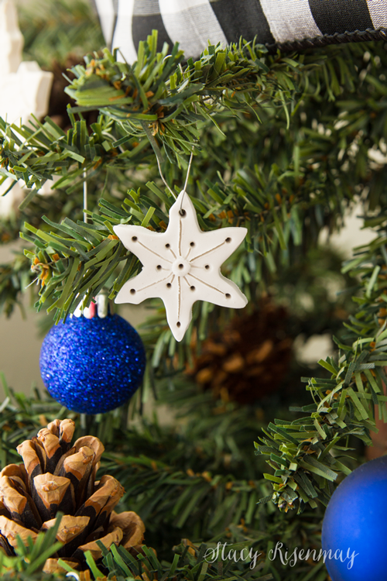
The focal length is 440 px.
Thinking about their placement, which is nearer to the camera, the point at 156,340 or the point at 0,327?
the point at 156,340

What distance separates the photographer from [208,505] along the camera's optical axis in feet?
1.07

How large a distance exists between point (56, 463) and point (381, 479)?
0.54 ft

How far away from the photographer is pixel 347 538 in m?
0.21

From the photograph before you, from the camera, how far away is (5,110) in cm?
36

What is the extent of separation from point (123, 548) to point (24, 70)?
1.16 ft

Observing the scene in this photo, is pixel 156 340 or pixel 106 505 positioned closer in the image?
pixel 106 505

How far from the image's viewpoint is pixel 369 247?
326 mm

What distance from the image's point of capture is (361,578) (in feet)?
0.68

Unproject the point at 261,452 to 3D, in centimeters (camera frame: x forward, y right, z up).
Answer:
(23, 4, -9)

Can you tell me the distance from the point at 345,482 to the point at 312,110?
0.28 metres

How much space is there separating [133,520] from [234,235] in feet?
0.56

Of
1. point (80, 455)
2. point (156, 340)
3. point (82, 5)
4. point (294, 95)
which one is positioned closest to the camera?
point (80, 455)

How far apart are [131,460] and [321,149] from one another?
0.27 m

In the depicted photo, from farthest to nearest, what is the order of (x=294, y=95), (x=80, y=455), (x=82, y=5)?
(x=82, y=5) > (x=294, y=95) > (x=80, y=455)

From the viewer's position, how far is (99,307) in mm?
275

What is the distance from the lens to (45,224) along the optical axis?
16.4 inches

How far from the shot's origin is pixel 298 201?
1.09 feet

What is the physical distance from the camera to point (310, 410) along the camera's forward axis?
0.80 ft

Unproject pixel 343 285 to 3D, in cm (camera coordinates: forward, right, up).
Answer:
(62, 21, 1)

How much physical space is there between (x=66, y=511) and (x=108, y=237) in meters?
0.14

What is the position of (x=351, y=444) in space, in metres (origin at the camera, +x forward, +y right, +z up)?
(0.46, 0.17, -0.16)

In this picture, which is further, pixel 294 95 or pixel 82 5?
pixel 82 5
